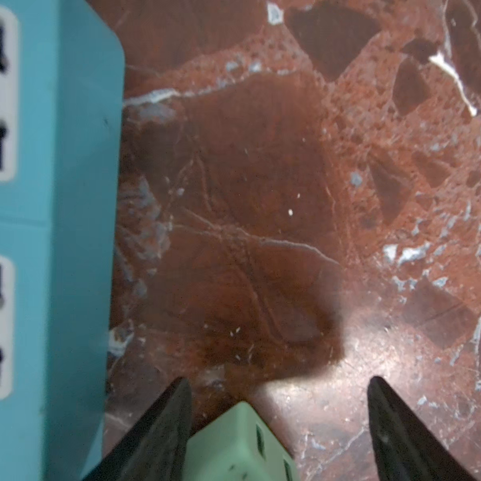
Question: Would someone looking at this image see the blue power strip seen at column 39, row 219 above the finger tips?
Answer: Yes.

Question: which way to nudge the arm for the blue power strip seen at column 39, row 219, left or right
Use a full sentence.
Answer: To grasp the blue power strip seen at column 39, row 219, the jaws have to slide left.

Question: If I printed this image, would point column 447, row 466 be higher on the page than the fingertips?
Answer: No.

